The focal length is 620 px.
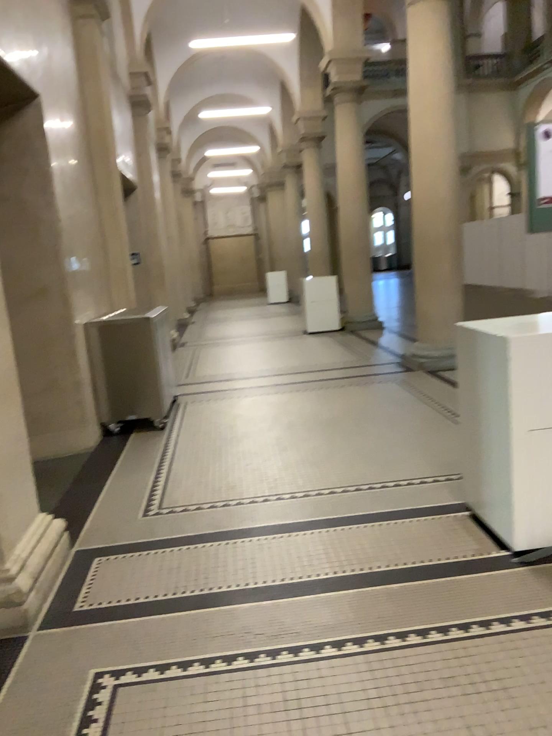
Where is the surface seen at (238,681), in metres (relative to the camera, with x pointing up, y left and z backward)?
(-1.06, 0.13, -2.06)

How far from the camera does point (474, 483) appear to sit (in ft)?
10.5

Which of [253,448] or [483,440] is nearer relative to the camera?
[483,440]

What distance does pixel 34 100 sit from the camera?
4605 millimetres

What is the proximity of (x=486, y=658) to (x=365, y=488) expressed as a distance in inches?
63.6

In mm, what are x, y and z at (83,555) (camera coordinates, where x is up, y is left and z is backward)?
(-951, 974, -3092)

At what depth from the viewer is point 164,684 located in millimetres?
2107

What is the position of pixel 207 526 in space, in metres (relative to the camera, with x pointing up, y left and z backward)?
(-0.87, 0.38, -3.33)

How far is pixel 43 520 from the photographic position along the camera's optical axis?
9.75ft

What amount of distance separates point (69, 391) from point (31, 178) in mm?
1653

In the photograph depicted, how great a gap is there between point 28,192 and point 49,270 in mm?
583

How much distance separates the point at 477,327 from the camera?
2895 millimetres

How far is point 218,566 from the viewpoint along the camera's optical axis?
287 cm

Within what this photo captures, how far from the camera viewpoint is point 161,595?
266cm

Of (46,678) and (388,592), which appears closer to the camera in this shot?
(46,678)

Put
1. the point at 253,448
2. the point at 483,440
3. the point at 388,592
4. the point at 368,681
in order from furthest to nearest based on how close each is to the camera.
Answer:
the point at 253,448 > the point at 483,440 > the point at 388,592 > the point at 368,681

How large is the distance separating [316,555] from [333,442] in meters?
1.67

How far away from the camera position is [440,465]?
12.8ft

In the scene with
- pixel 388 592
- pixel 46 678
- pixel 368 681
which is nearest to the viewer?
pixel 368 681

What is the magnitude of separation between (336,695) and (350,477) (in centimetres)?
191

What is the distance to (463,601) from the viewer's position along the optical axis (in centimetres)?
239

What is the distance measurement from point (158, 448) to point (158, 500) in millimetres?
1044
